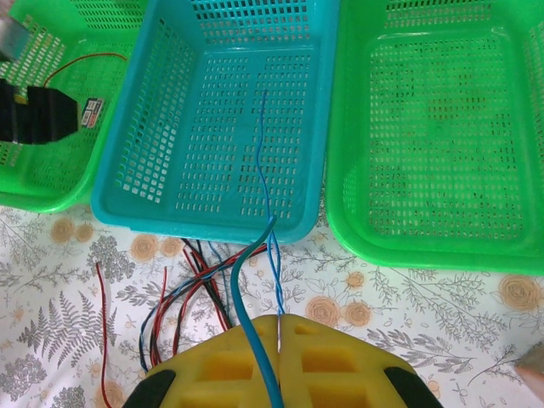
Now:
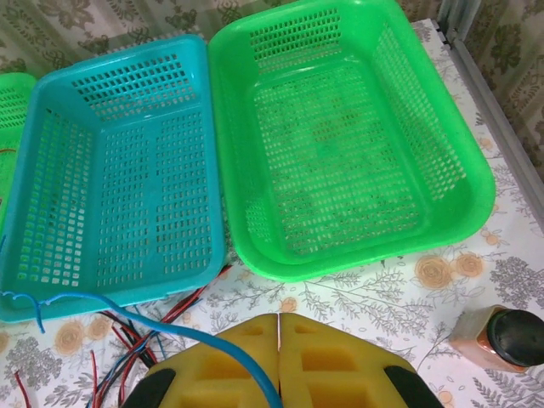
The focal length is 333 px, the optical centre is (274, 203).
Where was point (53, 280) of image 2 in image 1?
[140, 193]
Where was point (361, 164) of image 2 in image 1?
[473, 157]
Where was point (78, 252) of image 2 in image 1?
[164, 171]
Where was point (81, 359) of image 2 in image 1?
[151, 269]
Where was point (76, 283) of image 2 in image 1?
[158, 200]
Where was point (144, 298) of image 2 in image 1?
[229, 239]
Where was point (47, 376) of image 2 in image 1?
[120, 274]
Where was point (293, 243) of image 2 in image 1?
[376, 220]
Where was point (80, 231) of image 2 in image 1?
[169, 151]
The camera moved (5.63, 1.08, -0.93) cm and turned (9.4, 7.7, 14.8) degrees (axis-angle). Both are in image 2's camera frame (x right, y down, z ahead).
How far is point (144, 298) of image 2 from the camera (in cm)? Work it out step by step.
Same point in image 1: (229, 239)
Lens distortion: small
Without the rotation = (229, 239) rotated by (-9.4, -7.7, -14.8) degrees = (199, 314)
Disparity in x = 199 - 144 = 55 px
Pixels from centre = 199 - 274 = -75 px
Depth = (focal length · move right - pixels from centre · move ahead) / disparity = (333 · 5.63 - (-75) · (-0.93)) / 55 = (1874.79 - 69.75) / 55 = 1805.04 / 55 = 32.8 cm
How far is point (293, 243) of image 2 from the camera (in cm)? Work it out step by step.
Same point in image 1: (376, 220)
Lens distortion: small
Without the rotation = (376, 220) rotated by (-9.4, -7.7, -14.8) degrees = (338, 253)
Disparity in x = 338 - 293 = 45 px
Pixels from centre = 338 - 274 = 64 px
Depth = (focal length · move right - pixels from centre · move ahead) / disparity = (333 · 5.63 - 64 · (-0.93)) / 45 = (1874.79 - (-59.52)) / 45 = 1934.31 / 45 = 43.0 cm
